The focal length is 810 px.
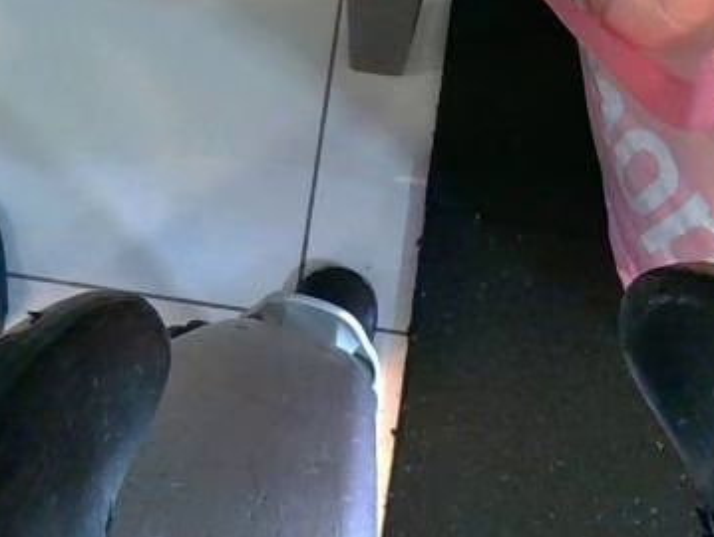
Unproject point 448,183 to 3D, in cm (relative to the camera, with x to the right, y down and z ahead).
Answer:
(6.9, -6.5, 61.3)

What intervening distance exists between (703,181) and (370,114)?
1.026ft

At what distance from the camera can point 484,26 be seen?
61.4cm

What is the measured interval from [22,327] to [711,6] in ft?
0.782

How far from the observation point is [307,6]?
0.596 m

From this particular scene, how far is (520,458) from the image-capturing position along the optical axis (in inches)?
23.46

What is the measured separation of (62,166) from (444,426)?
0.349m

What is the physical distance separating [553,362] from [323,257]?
0.612 feet

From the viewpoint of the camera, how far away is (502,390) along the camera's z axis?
60.0cm

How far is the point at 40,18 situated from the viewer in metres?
0.605

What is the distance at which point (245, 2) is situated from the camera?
0.600 m

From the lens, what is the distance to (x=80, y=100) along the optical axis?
23.79 inches

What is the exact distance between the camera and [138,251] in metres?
0.603

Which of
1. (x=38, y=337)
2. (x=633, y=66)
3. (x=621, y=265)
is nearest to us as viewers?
(x=38, y=337)

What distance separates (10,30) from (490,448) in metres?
0.482

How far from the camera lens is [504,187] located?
1.989 ft

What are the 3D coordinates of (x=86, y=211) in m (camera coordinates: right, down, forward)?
(-0.206, -0.043, 0.604)

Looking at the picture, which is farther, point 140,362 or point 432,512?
point 432,512

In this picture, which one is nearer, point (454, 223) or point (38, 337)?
point (38, 337)

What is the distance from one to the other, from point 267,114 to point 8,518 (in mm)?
551

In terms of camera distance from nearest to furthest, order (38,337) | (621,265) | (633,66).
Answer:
(38,337), (633,66), (621,265)

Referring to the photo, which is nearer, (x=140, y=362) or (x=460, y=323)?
(x=140, y=362)

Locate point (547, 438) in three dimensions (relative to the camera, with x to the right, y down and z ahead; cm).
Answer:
(13.9, 12.4, 59.5)
